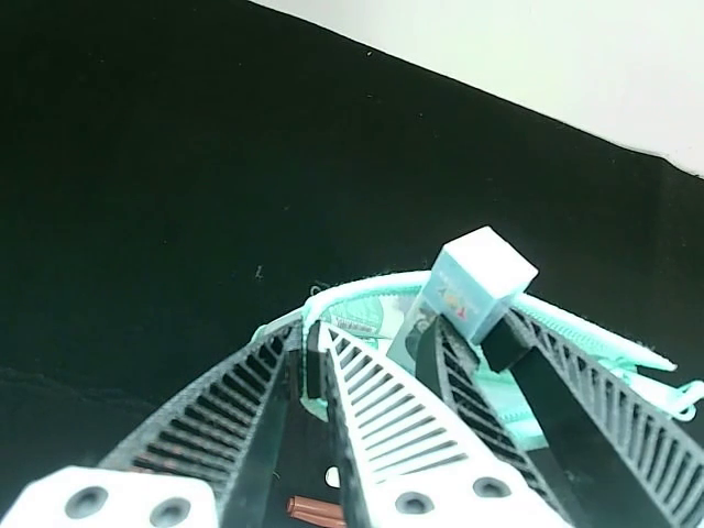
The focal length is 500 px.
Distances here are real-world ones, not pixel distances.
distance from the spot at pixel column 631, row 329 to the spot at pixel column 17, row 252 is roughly 38.3 cm
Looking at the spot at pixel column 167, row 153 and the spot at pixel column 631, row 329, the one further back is the spot at pixel column 631, row 329.
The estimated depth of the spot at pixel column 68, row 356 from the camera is 25.6 cm.
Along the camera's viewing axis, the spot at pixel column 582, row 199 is 34.7 cm out.
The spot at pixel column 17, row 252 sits 25.7 cm from the camera.
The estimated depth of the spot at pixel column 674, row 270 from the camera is 36.3 cm.
